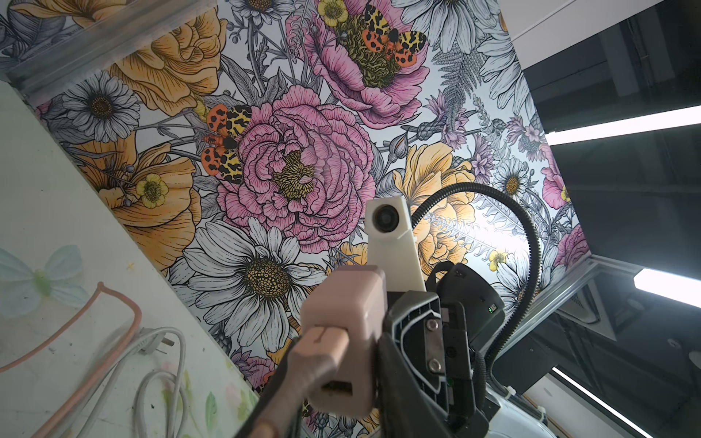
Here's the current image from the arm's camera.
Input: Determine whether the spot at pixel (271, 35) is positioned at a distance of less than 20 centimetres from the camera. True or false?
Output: False
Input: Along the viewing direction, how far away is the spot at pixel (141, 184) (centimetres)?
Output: The camera is 49.7 centimetres from the spot at pixel (141, 184).
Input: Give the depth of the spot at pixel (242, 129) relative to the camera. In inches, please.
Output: 20.6 inches.
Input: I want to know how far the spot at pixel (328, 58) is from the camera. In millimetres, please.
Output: Roughly 540 millimetres from the viewpoint.
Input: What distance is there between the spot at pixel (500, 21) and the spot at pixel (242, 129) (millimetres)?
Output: Around 671 millimetres, point to point.
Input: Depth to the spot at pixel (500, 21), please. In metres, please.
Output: About 0.608 metres.
